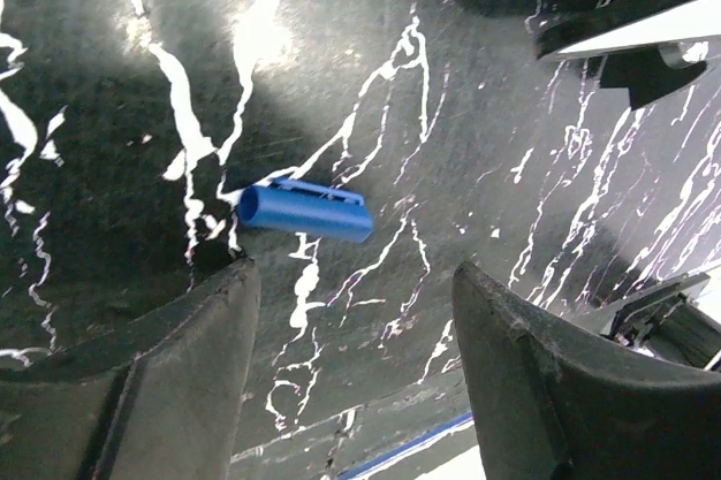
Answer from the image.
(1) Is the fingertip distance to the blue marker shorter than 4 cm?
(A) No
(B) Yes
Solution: (B)
